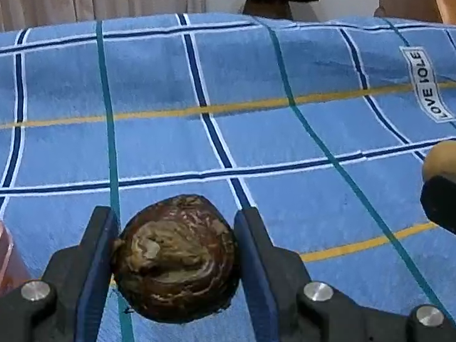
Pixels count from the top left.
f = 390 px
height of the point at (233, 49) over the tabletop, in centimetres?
approximately 4.0 cm
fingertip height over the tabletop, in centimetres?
approximately 6.6 cm
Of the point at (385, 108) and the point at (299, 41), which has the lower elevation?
the point at (385, 108)
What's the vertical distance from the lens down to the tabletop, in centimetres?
approximately 16.3 cm
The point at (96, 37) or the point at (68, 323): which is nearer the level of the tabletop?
the point at (96, 37)
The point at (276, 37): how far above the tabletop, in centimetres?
approximately 4.9 cm
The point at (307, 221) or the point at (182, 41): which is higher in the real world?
the point at (182, 41)
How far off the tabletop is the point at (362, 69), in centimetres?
approximately 2.6 cm
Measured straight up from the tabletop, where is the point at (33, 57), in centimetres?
approximately 4.4 cm
